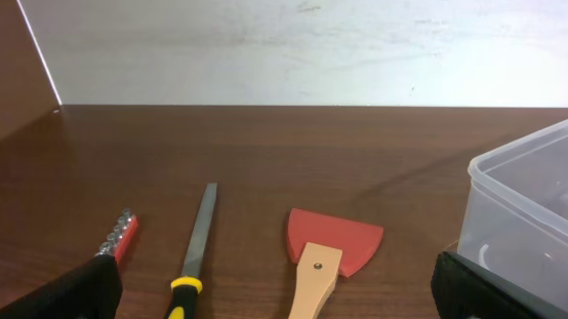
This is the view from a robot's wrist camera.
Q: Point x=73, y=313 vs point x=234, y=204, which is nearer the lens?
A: Point x=73, y=313 is nearer.
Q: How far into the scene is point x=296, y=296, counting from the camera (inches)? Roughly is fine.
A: It's 10 inches away.
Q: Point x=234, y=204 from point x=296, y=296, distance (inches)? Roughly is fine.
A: Just about 6 inches.
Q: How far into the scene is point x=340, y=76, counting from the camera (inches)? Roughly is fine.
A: The depth is 23 inches.
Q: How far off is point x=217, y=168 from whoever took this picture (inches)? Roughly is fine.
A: Somewhere near 18 inches.
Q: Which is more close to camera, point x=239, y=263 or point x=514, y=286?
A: Point x=514, y=286 is nearer the lens.
